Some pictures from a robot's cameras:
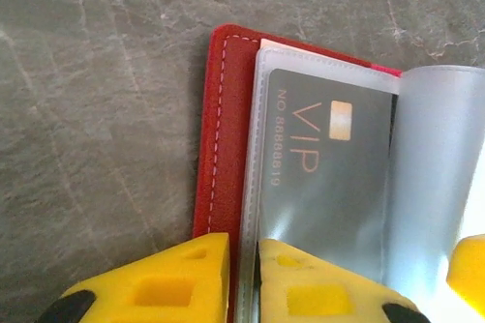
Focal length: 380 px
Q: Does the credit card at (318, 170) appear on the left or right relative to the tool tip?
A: right
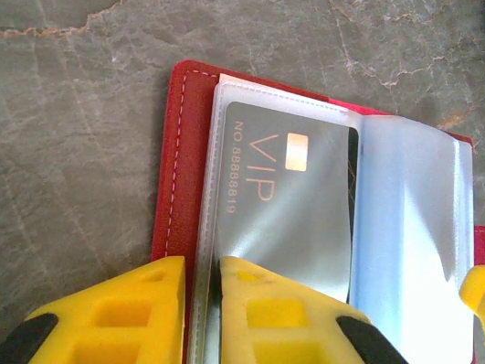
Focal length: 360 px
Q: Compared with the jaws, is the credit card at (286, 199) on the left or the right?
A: right
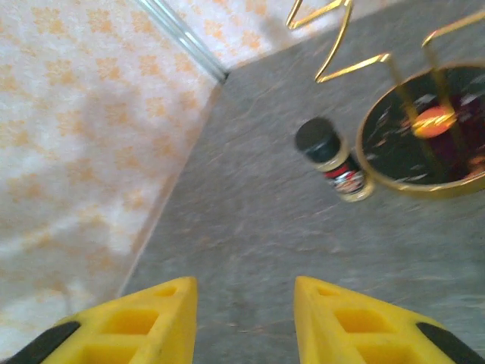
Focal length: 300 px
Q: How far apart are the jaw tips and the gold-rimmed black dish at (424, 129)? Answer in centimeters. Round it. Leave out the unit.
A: 28
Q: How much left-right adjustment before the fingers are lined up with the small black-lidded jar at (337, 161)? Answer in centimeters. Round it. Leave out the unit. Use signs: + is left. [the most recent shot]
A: -9
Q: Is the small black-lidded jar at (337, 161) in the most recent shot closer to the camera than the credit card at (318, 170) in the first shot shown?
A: No
